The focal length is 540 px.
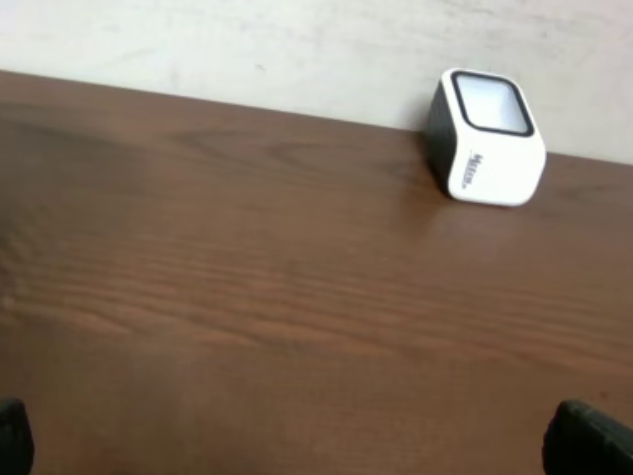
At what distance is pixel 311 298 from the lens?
0.360 m

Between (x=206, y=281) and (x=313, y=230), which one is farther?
(x=313, y=230)

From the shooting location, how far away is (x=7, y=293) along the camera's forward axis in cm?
30.5

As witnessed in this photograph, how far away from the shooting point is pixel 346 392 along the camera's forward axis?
11.88 inches

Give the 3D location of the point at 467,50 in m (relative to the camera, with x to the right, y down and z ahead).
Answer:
(0.161, -0.200, 0.585)

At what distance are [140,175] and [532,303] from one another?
0.322 m

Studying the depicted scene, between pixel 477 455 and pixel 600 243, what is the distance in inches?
11.76

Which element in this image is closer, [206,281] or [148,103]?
[206,281]

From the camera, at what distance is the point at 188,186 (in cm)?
43.9

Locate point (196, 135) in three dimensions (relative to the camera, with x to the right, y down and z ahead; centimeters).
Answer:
(-11.5, -9.8, 51.4)

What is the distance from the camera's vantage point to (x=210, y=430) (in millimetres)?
263

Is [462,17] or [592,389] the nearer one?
[592,389]

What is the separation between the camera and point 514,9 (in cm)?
56.5

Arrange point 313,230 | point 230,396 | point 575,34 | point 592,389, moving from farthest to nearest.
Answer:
point 575,34 → point 313,230 → point 592,389 → point 230,396

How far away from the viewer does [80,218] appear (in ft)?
1.230

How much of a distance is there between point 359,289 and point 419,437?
11.6 centimetres

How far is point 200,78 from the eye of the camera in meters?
0.574

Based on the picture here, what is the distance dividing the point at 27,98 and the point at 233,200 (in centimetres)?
24.8

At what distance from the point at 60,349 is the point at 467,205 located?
0.371m

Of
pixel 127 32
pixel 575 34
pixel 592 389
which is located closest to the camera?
pixel 592 389

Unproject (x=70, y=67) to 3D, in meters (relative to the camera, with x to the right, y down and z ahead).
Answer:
(-0.260, -0.180, 0.554)

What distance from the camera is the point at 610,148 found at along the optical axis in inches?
26.42

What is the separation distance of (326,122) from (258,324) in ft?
1.085
